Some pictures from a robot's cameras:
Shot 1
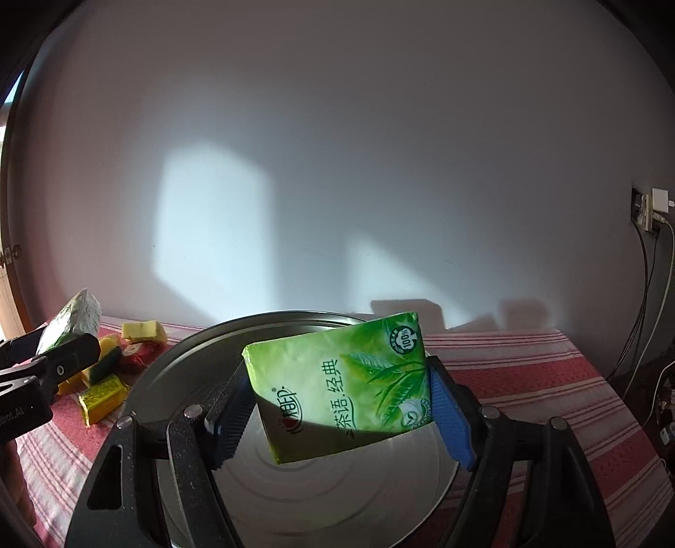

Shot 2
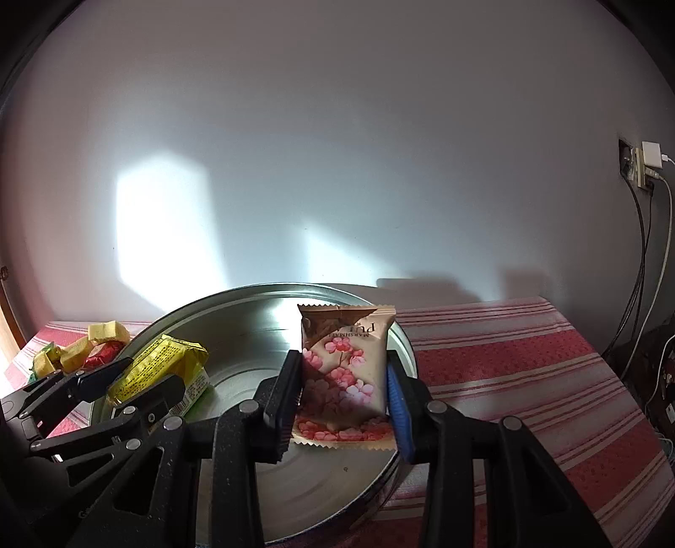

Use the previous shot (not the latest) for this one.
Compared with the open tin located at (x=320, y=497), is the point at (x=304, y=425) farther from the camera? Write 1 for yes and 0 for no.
0
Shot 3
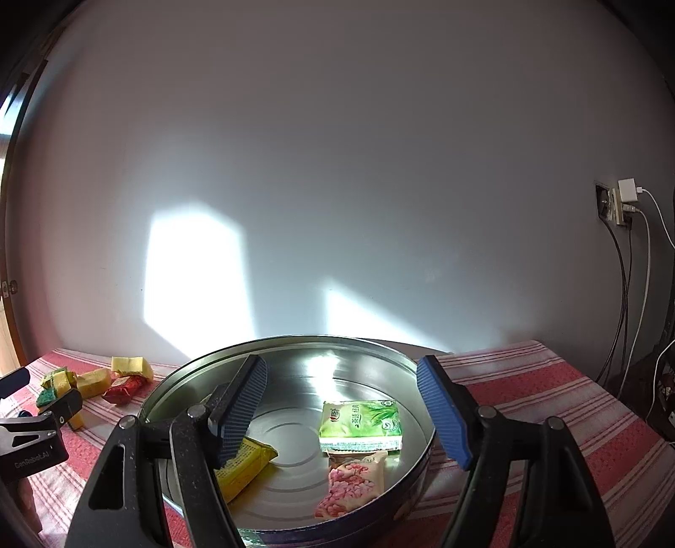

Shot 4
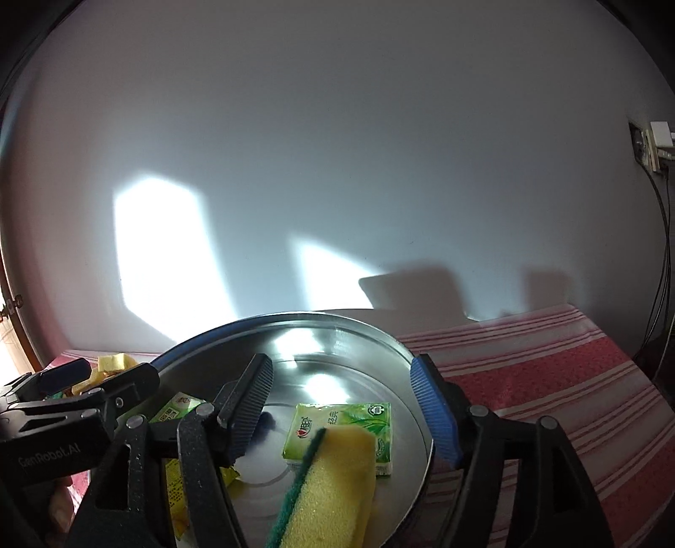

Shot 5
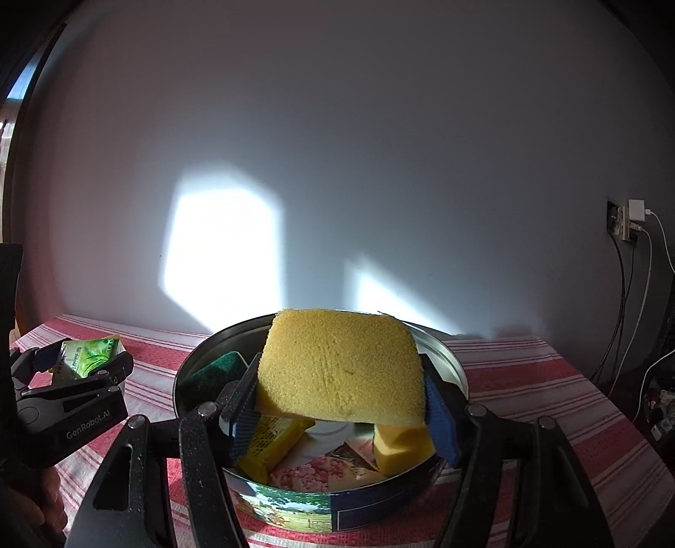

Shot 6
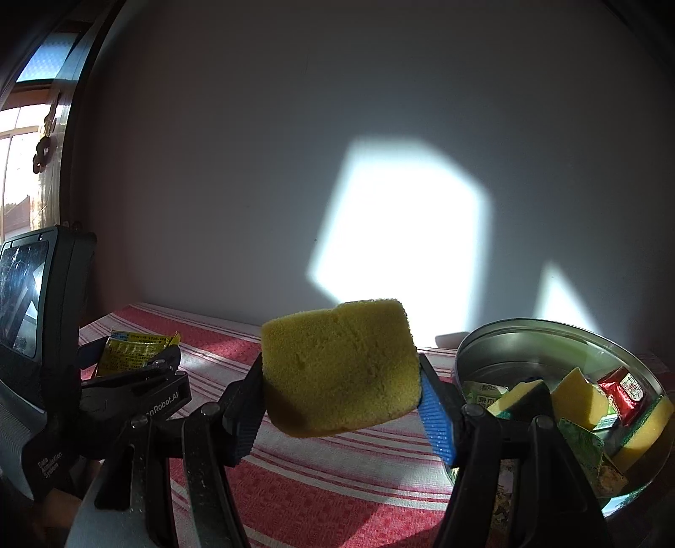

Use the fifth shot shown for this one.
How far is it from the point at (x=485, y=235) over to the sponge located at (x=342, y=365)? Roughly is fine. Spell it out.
Thirty-five centimetres
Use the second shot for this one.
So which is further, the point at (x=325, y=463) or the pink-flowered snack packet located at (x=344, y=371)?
The point at (x=325, y=463)
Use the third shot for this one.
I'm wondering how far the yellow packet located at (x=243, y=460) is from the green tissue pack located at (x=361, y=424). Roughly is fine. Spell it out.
Eleven centimetres
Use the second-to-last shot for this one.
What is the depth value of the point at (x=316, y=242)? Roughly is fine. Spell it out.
Thirty-six centimetres
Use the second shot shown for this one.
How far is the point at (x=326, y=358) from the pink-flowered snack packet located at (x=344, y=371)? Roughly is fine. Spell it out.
One centimetre
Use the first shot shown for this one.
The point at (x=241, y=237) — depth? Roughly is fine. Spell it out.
Thirty-three centimetres
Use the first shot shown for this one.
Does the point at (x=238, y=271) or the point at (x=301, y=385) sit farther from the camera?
The point at (x=238, y=271)
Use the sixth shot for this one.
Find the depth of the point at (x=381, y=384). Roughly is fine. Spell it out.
Ten centimetres
